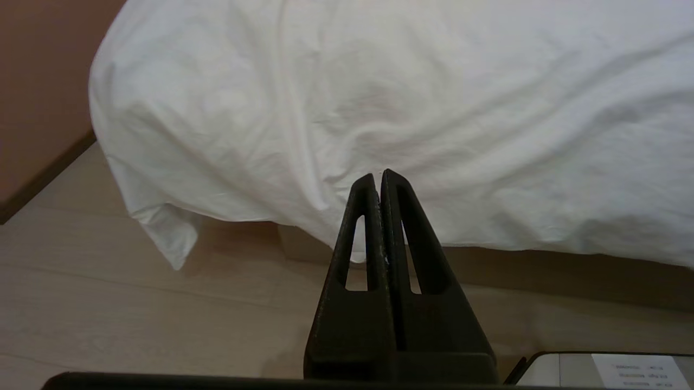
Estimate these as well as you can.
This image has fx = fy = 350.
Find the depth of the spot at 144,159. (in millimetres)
roughly 506 millimetres
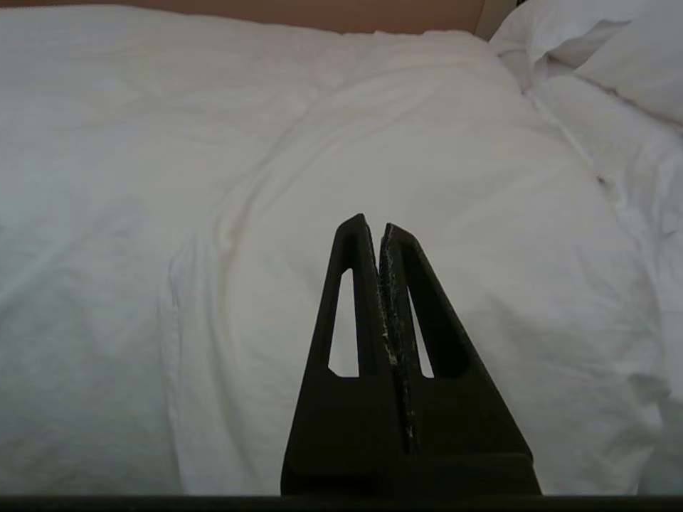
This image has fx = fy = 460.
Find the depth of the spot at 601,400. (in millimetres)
roughly 289 millimetres
